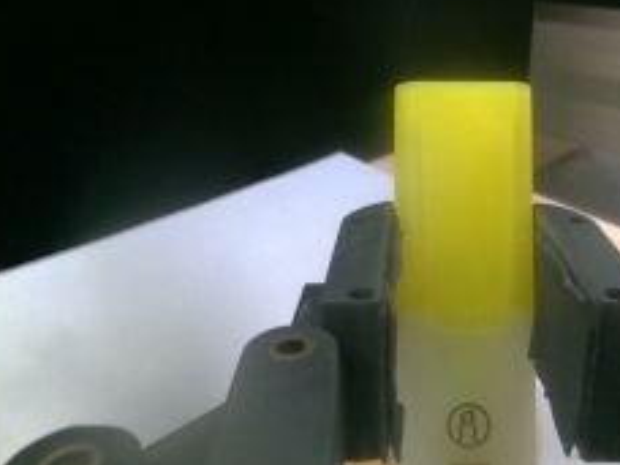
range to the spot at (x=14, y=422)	37.1 centimetres
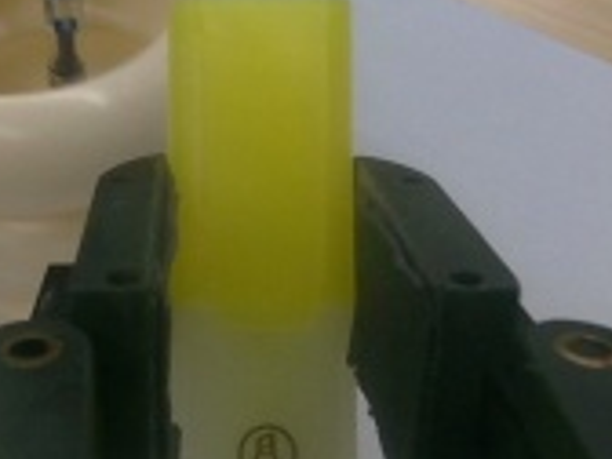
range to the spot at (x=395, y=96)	33.4 centimetres
